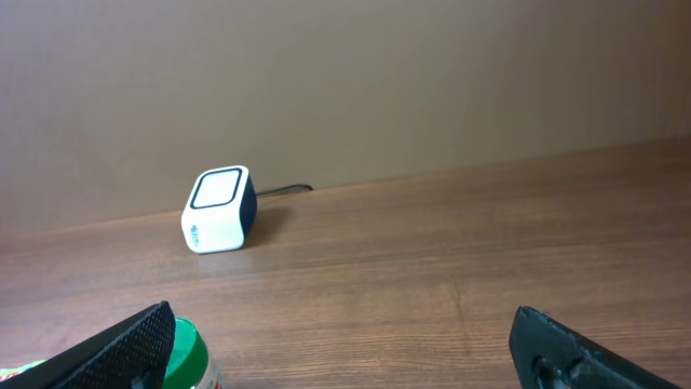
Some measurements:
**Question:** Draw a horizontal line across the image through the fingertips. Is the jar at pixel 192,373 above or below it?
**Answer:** below

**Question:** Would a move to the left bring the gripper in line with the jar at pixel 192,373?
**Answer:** yes

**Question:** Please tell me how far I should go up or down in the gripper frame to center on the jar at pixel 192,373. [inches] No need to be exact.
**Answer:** down: 5 inches

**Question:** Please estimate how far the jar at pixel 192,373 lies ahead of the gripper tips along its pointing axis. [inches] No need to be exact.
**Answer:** 3 inches

